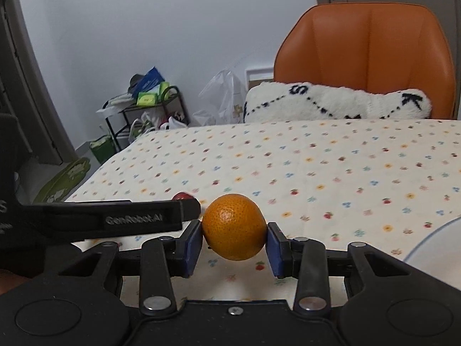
Q: Tapping the plate at <449, 245> on its left edge sends it which way, away from the centre or toward the centre of the image?
A: Away from the centre
Q: To get the plate at <449, 245> out of the picture by the shortest sideways route, do I slide it left or right?
A: Right
